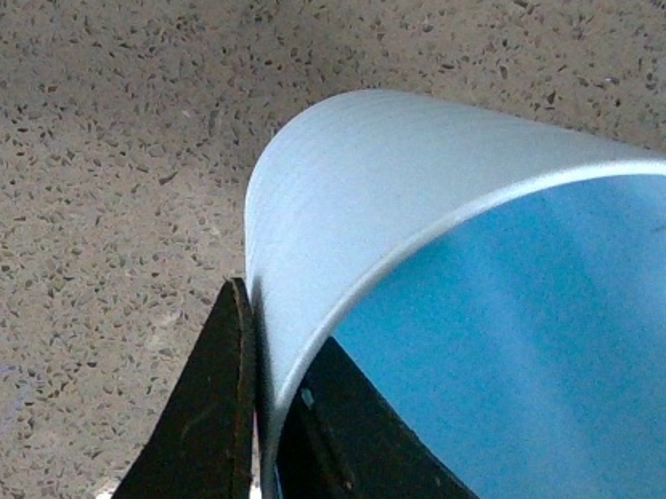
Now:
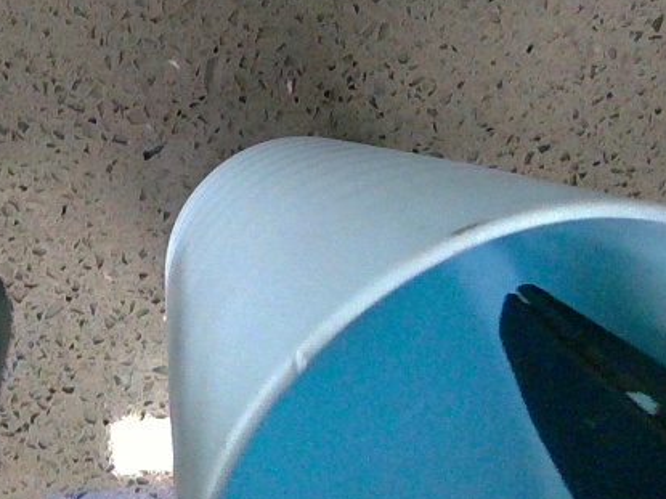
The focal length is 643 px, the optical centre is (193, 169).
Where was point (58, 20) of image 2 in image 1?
[101, 77]
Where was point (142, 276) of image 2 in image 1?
[154, 275]
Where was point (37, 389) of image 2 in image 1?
[68, 361]
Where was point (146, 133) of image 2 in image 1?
[163, 165]
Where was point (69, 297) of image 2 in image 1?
[97, 289]
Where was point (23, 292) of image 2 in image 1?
[62, 283]
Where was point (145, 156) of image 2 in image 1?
[160, 182]
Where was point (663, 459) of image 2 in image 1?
on the gripper
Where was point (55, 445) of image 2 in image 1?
[79, 409]
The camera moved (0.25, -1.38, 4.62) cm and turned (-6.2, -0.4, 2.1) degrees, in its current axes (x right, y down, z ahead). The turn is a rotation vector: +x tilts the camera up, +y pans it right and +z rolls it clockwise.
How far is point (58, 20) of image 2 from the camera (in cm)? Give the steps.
In image 1: (101, 77)
Lens distortion: small
Corrected for the turn = (101, 77) rotated by (6.2, 0.4, -2.1) degrees = (99, 8)
Shift in x = 99 - 58 = 41 px
Pixels from centre = 99 - 193 = -94 px
Depth = (focal length * move right - pixels from centre * move ahead) / shift = (643 * 0.25 - (-94) * 4.62) / 41 = (160.75 - (-434.28)) / 41 = 595.03 / 41 = 14.5 cm
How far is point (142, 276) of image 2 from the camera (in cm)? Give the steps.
In image 1: (154, 275)
Lens distortion: small
Corrected for the turn = (154, 275) rotated by (6.2, 0.4, -2.1) degrees = (162, 206)
Shift in y = 206 - 276 = -70 px
Pixels from centre = 206 - 169 = 37 px
Depth = (focal length * move down - pixels from centre * move ahead) / shift = (643 * (-1.38) - 37 * 4.62) / (-70) = (-887.34 - 170.94) / (-70) = -1058.28 / (-70) = 15.1 cm
